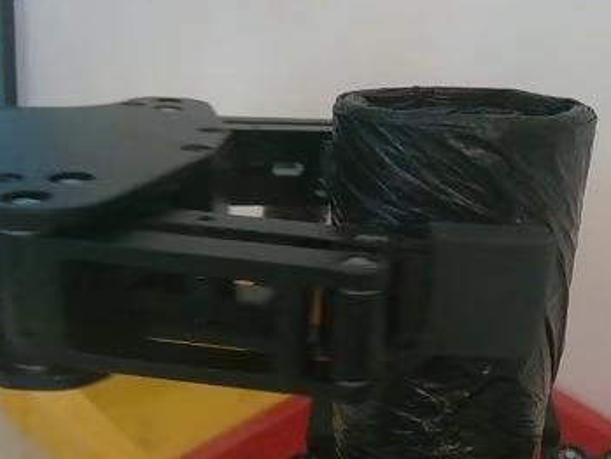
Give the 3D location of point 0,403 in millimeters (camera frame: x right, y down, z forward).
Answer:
(-178, 104, 431)

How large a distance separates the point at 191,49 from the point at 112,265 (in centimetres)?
55.0

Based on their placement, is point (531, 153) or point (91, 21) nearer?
point (531, 153)

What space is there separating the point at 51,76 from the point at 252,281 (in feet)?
2.61

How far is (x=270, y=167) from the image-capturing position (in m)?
0.15

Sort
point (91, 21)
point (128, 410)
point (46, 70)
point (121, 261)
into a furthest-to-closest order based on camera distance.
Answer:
point (46, 70), point (91, 21), point (128, 410), point (121, 261)

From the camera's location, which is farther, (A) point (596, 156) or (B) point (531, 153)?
(A) point (596, 156)

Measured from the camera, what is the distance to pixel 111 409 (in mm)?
439

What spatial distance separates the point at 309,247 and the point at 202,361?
23 mm

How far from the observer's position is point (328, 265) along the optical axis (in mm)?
100

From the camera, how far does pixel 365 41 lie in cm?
47.9

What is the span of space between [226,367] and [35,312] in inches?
1.08

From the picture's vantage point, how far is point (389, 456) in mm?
132

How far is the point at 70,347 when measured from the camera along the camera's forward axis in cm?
10.2

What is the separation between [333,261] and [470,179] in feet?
0.08

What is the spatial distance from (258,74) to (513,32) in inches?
9.12

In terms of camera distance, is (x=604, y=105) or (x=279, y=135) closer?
(x=279, y=135)

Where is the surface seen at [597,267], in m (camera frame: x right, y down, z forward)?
(0.171, 0.022, 0.383)

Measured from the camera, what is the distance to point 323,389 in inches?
4.14

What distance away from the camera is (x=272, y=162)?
154mm

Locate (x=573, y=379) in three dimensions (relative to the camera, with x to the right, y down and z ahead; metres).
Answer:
(0.166, 0.093, 0.406)

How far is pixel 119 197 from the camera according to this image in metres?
0.11

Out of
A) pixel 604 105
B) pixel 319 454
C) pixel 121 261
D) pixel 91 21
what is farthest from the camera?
pixel 91 21
